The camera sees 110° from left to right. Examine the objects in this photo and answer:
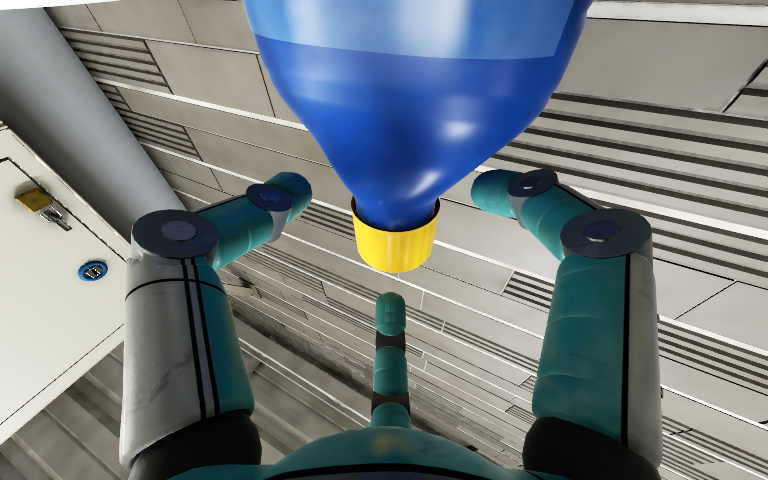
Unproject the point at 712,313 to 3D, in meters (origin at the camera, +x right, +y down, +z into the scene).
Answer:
(0.261, 0.058, 0.214)

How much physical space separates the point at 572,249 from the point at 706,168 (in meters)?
0.173

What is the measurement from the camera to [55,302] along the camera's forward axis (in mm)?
407

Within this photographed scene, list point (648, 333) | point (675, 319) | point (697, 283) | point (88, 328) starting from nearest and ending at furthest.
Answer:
point (648, 333)
point (697, 283)
point (675, 319)
point (88, 328)

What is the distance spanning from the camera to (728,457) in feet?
1.041

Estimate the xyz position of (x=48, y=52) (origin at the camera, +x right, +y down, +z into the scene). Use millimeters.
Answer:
(-444, -248, 356)

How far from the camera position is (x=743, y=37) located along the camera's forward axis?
0.123 metres

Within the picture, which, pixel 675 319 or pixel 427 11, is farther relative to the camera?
pixel 675 319

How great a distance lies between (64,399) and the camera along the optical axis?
1119 millimetres

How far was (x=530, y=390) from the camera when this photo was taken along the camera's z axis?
16.82 inches

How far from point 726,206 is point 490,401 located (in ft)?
1.641

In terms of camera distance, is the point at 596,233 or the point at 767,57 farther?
the point at 767,57

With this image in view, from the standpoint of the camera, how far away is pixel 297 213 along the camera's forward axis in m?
0.111

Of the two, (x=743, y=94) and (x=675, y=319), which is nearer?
(x=743, y=94)

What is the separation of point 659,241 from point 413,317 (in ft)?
1.046

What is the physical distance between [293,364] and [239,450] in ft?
3.441

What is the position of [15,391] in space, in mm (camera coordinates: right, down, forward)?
(-547, 225, 399)

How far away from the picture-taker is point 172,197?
0.550 metres

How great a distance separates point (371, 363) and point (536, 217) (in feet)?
2.421

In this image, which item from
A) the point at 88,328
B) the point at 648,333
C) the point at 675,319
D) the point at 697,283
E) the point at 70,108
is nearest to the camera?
the point at 648,333

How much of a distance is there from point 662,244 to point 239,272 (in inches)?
31.69

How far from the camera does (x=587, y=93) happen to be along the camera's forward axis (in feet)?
0.526

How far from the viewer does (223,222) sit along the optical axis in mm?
77
